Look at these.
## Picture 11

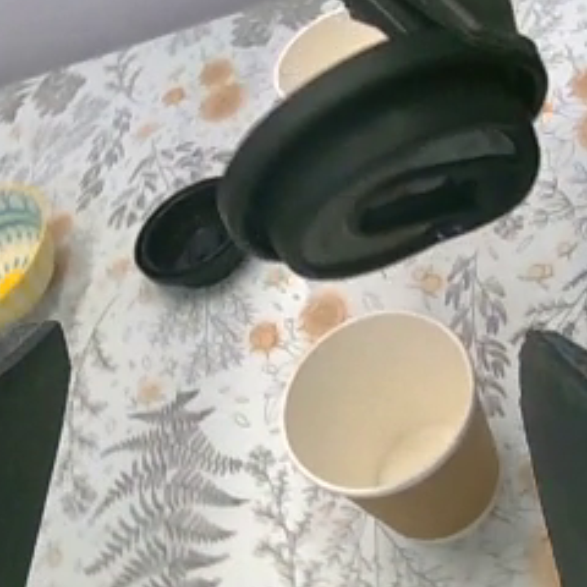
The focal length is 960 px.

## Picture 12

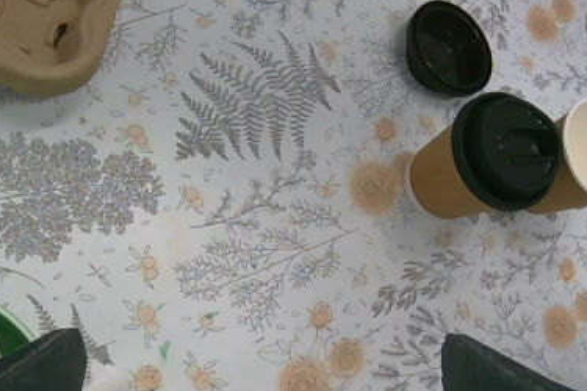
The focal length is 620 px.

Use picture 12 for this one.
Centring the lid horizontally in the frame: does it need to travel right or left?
Left
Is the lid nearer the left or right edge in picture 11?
Left
